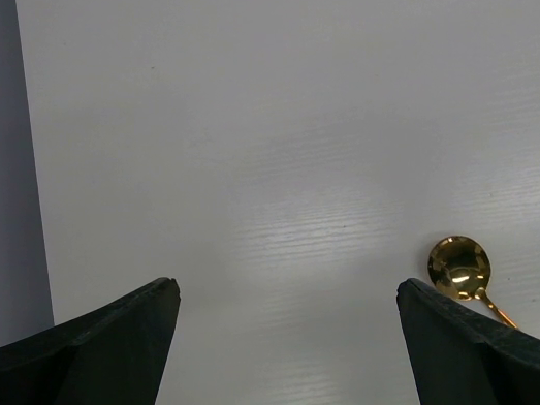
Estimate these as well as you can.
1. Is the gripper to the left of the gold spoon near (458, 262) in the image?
Yes.
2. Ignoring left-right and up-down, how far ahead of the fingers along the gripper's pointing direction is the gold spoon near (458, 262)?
The gold spoon near (458, 262): 0.066 meters.
